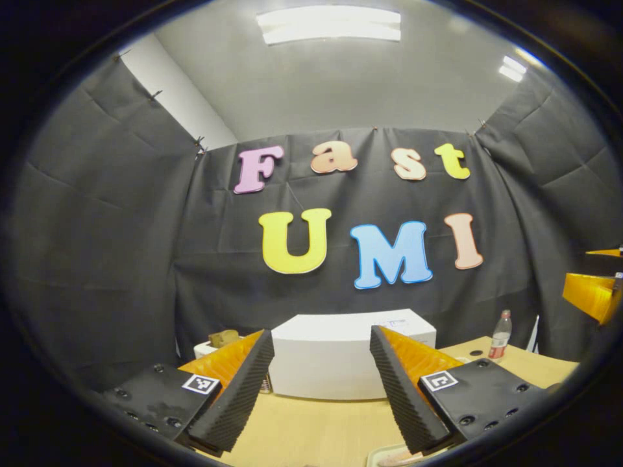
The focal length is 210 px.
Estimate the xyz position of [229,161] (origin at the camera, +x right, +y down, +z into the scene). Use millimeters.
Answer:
(-531, -526, 1193)

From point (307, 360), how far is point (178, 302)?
0.81 meters

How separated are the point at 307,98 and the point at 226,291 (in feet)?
7.85

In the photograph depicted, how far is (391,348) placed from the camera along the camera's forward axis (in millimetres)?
102

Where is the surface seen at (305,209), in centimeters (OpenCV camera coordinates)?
(-3.1, -13.4, 102.2)

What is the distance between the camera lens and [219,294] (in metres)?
0.89

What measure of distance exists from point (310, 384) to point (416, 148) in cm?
144.0

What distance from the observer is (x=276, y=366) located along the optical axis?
1.454 ft

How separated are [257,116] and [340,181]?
200.1cm

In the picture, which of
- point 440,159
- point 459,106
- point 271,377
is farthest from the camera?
point 459,106

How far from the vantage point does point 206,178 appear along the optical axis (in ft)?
3.85

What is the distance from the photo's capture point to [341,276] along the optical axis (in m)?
0.88

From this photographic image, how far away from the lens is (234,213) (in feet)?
3.47

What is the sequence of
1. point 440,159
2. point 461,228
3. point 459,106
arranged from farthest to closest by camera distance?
point 459,106 > point 440,159 > point 461,228

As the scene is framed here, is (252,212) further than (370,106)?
No

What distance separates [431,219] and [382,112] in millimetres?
1958

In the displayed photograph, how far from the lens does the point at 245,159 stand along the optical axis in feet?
3.98

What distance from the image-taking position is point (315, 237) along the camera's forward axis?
951mm

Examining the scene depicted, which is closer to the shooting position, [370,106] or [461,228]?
[461,228]

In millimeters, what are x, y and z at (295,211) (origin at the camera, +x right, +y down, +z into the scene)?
(-79, -123, 1024)

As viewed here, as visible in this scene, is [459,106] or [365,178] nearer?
[365,178]

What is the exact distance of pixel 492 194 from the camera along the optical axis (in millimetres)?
862

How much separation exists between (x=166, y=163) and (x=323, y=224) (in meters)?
1.01
